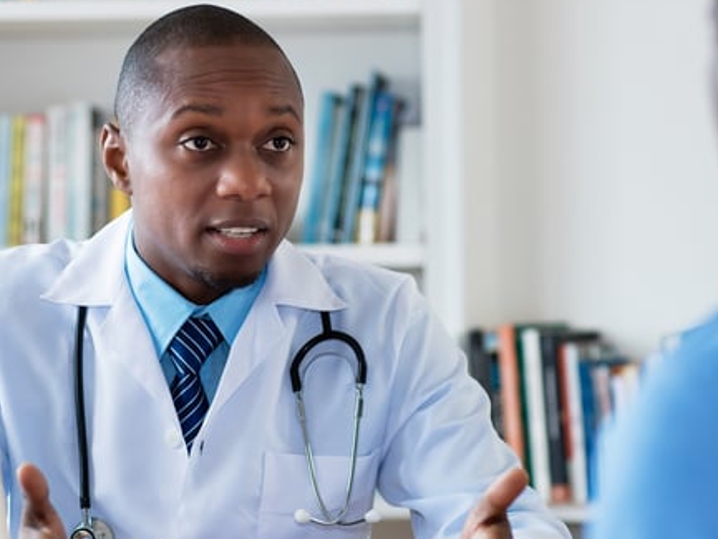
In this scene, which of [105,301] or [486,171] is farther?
[486,171]

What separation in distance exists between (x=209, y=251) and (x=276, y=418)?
0.21 metres

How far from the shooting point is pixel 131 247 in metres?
1.82

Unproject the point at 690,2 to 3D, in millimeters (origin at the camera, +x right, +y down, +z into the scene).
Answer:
(607, -489, 2772)

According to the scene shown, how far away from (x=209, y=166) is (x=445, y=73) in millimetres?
1042

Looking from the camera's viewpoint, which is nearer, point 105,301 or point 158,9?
point 105,301

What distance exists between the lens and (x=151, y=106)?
5.79 feet

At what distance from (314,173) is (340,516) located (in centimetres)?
112

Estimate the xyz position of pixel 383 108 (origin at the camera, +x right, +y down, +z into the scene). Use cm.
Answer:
(4, -29, 272)

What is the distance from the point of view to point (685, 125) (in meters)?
2.78

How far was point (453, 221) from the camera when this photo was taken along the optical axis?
2.66 m

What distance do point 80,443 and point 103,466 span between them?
0.13 ft

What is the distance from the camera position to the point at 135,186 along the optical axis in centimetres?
180

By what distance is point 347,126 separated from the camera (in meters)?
2.73

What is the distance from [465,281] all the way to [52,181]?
770 mm

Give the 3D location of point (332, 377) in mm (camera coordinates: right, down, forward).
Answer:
(-31, 127, 1755)

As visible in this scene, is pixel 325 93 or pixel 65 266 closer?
pixel 65 266

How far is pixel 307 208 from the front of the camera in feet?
8.93

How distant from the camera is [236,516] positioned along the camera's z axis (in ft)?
5.44

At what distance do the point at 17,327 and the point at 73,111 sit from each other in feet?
3.40

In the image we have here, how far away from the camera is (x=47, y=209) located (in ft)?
8.91
